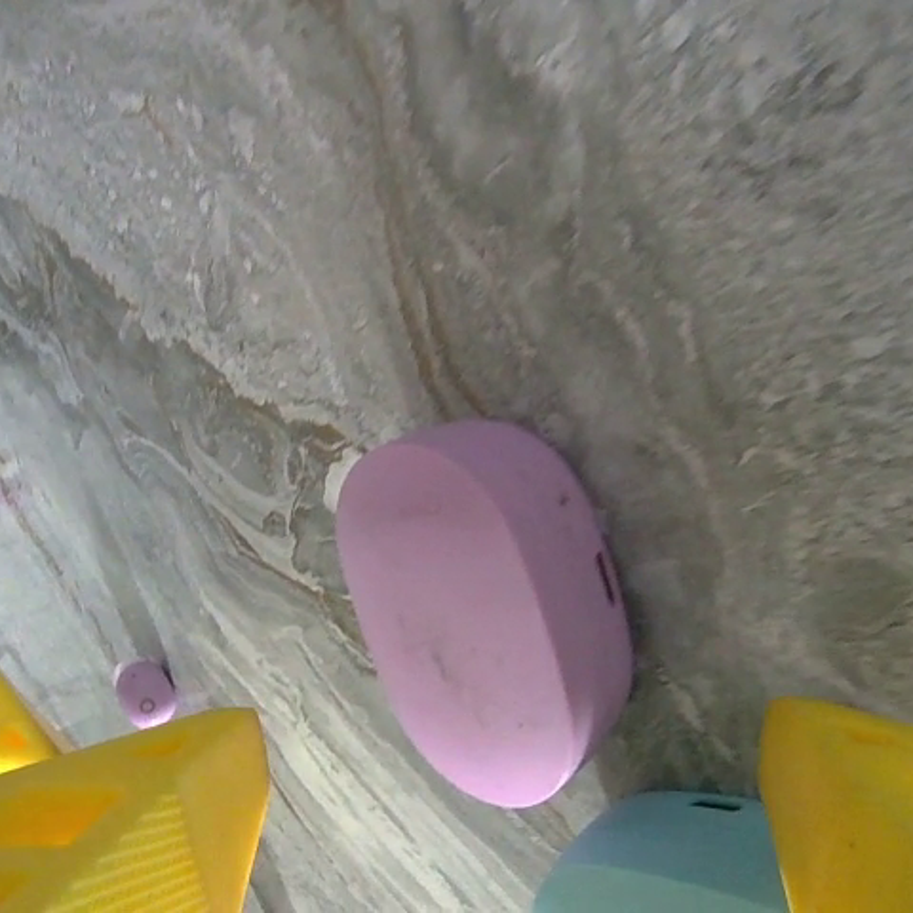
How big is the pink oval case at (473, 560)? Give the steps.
Actual size ≈ 5.6 cm
Endpoints: (430, 430), (552, 794)
Size in pixels = √((552 - 430)² + (794 - 430)²) = 384 px
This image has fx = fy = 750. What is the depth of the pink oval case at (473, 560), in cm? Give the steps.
Distance = focal length × actual size / size in pixels = 750 × 5.6 / 384 = 10.9 cm
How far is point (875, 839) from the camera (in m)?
0.066
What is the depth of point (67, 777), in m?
0.072
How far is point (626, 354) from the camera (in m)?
0.108
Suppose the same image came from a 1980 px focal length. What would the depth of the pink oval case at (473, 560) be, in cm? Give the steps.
Distance = focal length × actual size / size in pixels = 1980 × 5.6 / 384 = 28.9 cm
